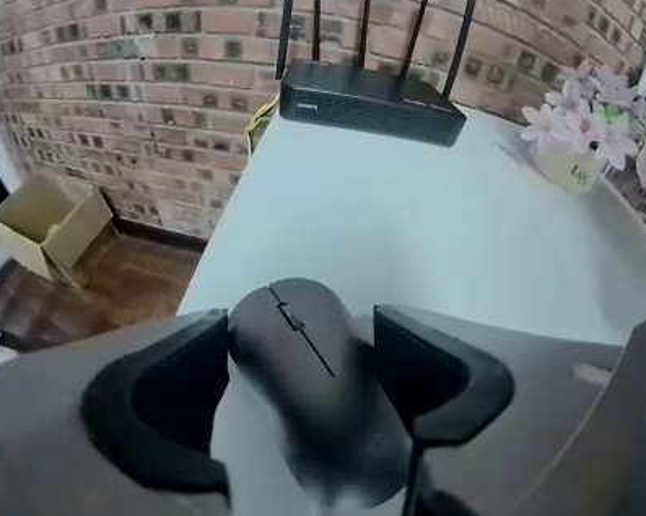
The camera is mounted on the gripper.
The camera's distance to the spot at pixel (248, 342) comes out to 4.7 inches.
The distance from the camera to the mouse at (293, 339) is 4.6 inches.
Along the camera's viewing axis, the spot at pixel (148, 280) is 34.1 inches out.
The spot at pixel (350, 205) lies at roughly 7.9 inches from the camera.
The spot at pixel (336, 21) sits 13.0 inches from the camera.
Along the camera's viewing axis, the spot at pixel (488, 85) is 16.1 inches out.
